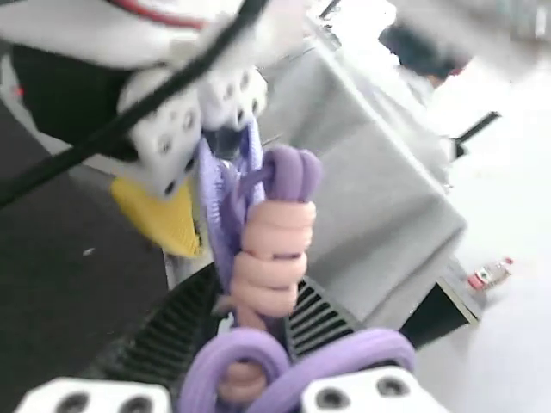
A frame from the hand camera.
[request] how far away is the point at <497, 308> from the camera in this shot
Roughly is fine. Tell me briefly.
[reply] 159 cm or so.
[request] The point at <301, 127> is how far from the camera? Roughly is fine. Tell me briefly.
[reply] About 74 cm.
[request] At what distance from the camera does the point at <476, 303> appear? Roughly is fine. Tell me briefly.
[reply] 166 cm, roughly.
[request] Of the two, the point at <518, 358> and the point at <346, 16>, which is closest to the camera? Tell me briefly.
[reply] The point at <518, 358> sits closer.
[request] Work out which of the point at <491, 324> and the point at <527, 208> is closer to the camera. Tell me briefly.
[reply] The point at <491, 324> is closer to the camera.
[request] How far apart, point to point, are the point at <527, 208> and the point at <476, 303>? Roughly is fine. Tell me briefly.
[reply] Close to 56 cm.
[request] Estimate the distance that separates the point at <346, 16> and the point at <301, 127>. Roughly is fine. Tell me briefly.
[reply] Roughly 222 cm.
